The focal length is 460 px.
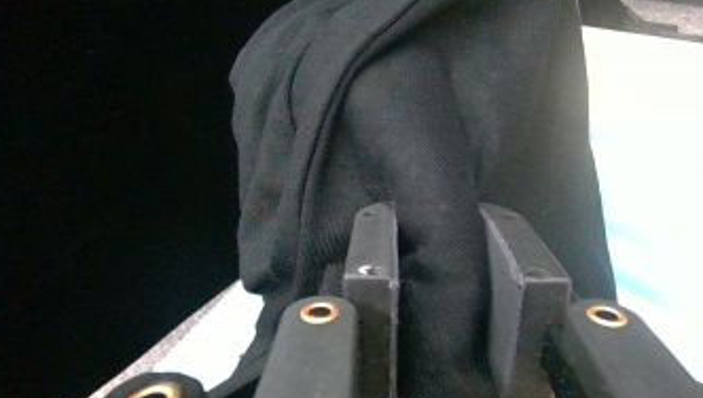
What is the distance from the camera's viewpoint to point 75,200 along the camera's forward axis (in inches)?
30.84

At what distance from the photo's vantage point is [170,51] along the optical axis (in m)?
0.749

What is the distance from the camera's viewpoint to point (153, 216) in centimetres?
85.9

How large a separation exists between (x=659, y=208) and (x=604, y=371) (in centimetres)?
24.7

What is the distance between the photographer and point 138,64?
29.16 inches

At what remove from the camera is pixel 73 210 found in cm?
78.9

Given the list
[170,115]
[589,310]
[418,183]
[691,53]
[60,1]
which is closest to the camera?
[589,310]

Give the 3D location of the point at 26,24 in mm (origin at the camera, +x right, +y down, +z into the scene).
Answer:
(-433, -234, 653)

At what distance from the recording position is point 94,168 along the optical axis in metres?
0.778

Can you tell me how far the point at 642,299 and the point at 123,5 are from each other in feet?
2.446

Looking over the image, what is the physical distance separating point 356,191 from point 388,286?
45mm

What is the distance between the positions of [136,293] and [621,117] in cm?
87.4

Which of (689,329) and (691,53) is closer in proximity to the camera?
(689,329)

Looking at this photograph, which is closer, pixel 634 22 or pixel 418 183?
pixel 418 183

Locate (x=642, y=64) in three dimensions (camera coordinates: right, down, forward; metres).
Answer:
(0.218, -0.101, 0.328)

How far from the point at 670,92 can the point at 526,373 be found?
0.317 metres

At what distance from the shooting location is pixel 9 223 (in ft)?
2.458

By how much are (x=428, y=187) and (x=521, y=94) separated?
49 millimetres

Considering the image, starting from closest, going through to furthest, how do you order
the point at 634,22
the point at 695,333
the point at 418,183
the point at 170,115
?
the point at 418,183
the point at 695,333
the point at 170,115
the point at 634,22

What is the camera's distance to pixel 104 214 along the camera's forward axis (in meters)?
0.817

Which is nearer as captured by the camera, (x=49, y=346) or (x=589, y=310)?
(x=589, y=310)

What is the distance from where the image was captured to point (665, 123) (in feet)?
0.945

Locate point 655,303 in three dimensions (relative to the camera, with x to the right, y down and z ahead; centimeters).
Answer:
(15.6, 5.4, 22.2)
